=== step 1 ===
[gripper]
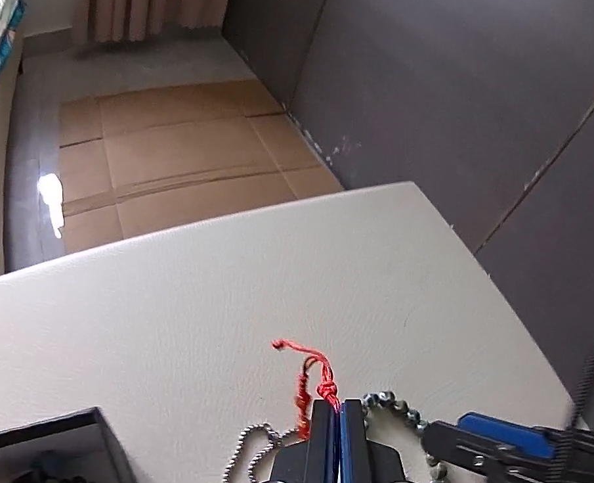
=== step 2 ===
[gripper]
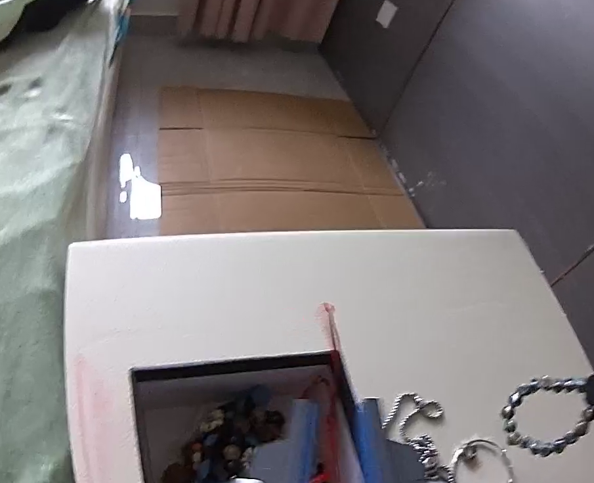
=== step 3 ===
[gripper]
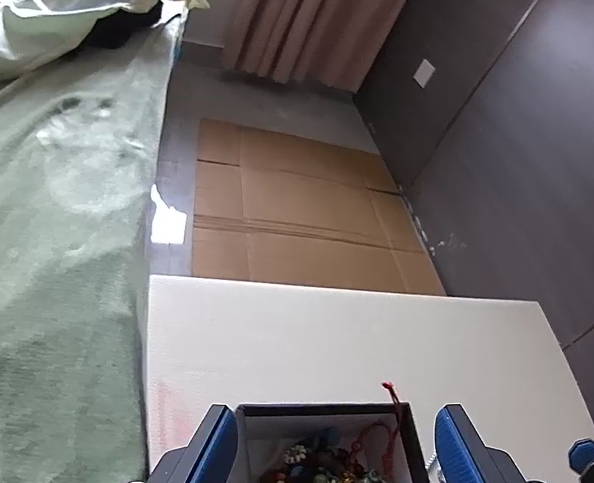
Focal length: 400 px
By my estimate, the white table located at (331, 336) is 0.301 meters from the camera.
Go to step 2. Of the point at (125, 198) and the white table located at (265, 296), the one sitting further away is the point at (125, 198).
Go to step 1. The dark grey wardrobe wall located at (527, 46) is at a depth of 0.524 meters.
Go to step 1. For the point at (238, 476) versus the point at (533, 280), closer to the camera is the point at (238, 476).
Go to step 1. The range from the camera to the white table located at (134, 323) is 0.214 meters.
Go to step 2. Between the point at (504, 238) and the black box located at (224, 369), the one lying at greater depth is the point at (504, 238).
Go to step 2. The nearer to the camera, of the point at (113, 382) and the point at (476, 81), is the point at (113, 382).
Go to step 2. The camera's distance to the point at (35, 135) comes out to 0.325 meters.
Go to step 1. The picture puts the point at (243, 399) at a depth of 0.201 meters.
